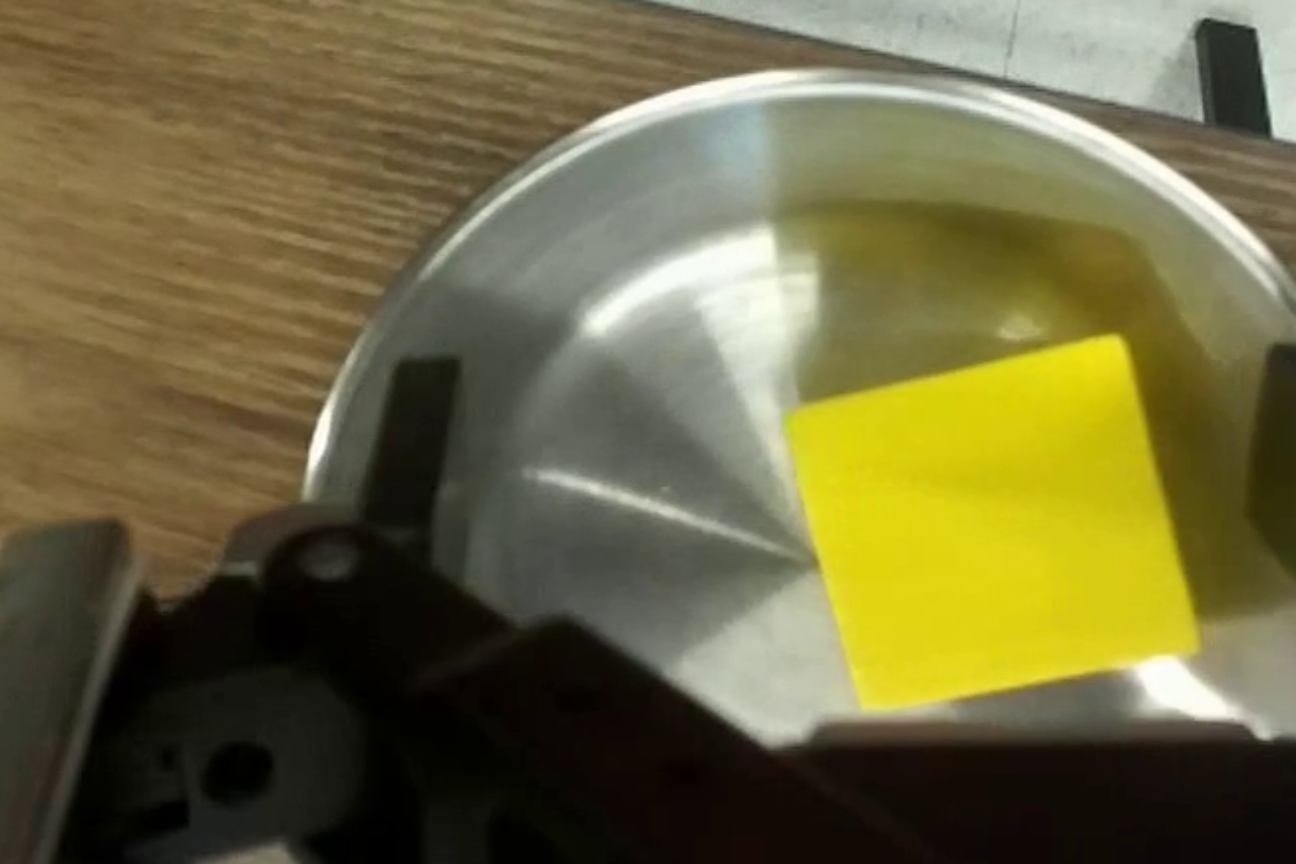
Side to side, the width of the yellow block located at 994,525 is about 4.1 cm.
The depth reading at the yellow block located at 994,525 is 17.4 cm.
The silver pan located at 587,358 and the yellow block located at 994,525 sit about 5.8 cm from each other.
